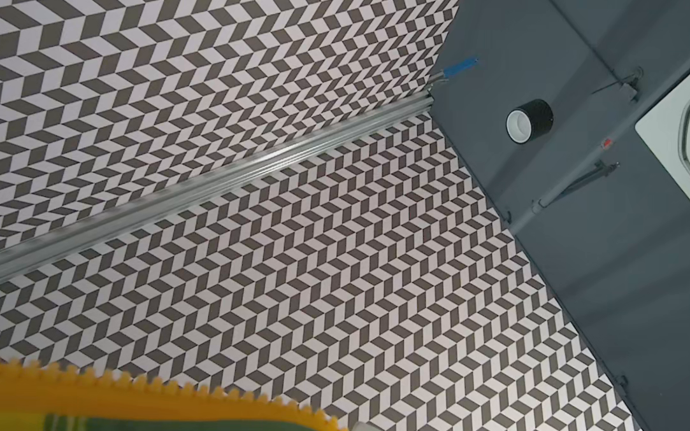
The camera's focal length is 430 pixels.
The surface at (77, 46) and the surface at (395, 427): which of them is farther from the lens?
The surface at (395, 427)
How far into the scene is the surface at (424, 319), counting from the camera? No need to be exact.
28 inches
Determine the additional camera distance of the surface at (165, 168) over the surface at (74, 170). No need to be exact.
4 inches
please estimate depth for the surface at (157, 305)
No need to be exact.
26 inches
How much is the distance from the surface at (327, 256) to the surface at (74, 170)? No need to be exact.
16 inches
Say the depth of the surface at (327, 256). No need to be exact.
29 inches
